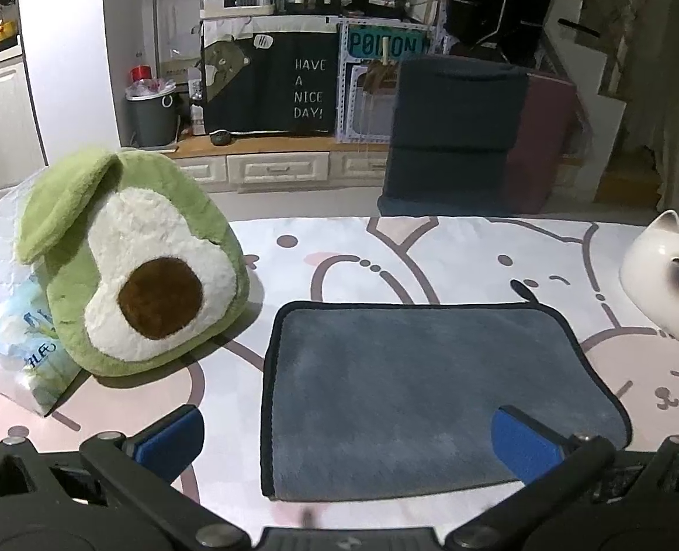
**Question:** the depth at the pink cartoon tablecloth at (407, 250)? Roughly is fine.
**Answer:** Around 20 in

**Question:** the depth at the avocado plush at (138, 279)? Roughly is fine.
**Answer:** Around 12 in

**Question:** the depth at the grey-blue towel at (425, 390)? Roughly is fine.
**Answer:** Around 13 in

